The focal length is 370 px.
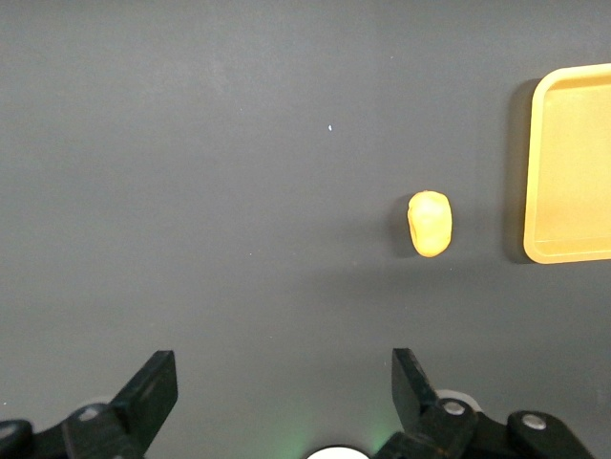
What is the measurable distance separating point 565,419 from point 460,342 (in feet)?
0.790

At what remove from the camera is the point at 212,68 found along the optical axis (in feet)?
1.616

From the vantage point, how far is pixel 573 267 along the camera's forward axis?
55.5cm

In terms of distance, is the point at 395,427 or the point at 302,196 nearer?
the point at 302,196

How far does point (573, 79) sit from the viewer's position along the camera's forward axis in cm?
47.3

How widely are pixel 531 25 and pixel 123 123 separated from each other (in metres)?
0.558

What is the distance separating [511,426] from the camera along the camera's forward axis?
0.323 ft

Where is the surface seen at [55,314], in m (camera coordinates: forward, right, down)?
(0.593, -0.408, 0.130)

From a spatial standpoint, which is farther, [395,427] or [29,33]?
[395,427]

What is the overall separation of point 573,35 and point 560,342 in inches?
17.67

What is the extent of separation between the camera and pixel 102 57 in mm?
492

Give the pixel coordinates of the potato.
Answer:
(430, 222)

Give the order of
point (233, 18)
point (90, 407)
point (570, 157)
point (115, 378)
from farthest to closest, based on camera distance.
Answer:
point (115, 378)
point (570, 157)
point (233, 18)
point (90, 407)

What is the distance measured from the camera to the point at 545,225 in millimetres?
533

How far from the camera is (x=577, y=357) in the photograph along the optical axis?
0.594 m

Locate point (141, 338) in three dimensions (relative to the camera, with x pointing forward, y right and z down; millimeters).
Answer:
(600, -272, 170)

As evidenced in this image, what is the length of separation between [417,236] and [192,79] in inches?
14.60

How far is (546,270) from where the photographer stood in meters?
0.557
